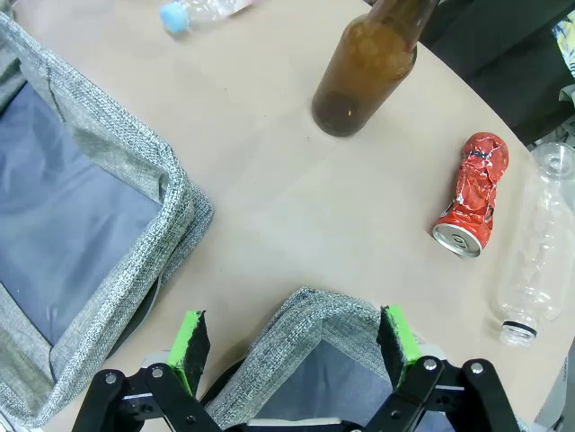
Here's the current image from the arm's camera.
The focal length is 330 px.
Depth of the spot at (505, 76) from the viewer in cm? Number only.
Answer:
52.8
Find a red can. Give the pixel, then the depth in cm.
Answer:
(472, 194), 26.9 cm
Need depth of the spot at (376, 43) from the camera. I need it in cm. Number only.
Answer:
17.6
